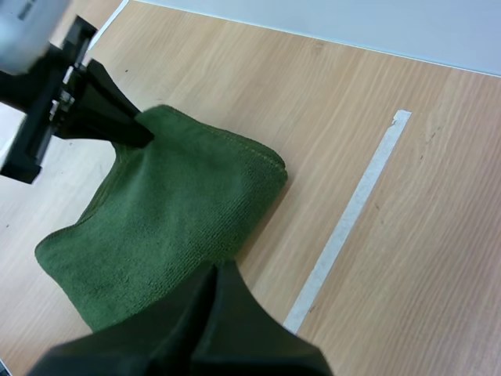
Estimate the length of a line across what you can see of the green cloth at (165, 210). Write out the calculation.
Actual size: about 19.3 cm
Edge pixels: (84, 319), (226, 131)
Apparent size = sqrt((226 - 84)^2 + (319 - 131)^2) = 236 px
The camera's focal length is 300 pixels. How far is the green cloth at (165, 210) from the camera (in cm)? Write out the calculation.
Depth = focal length * actual size / apparent size = 300 * 19.3 / 236 = 24.5 cm
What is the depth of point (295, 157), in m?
0.28
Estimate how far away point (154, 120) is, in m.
0.28
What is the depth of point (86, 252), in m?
0.28
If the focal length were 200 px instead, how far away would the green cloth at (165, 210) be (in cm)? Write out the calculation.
Depth = focal length * actual size / apparent size = 200 * 19.3 / 236 = 16.4 cm
